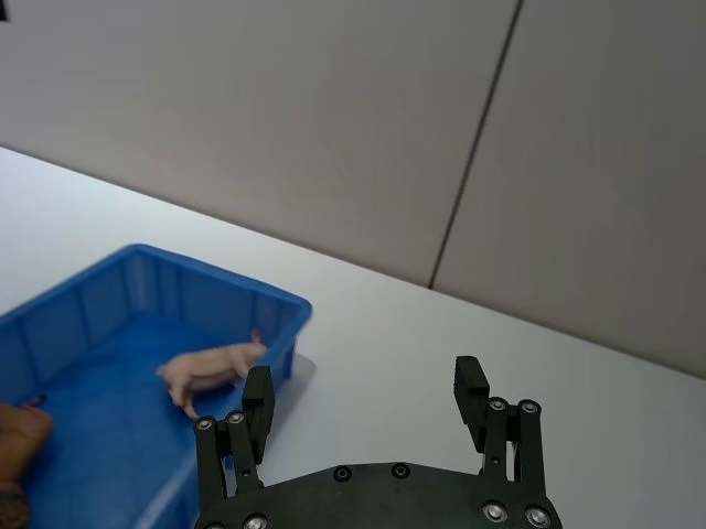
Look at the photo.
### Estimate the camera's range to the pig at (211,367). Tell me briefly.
About 329 millimeters from the camera.

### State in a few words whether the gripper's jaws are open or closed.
Open, holding nothing

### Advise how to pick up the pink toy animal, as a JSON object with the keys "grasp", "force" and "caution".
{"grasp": "from above, closing the jaws across the middle of its body", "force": "gentle but firm", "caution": "avoid hitting the side of the container next to it"}

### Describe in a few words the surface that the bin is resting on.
A smooth white tabletop

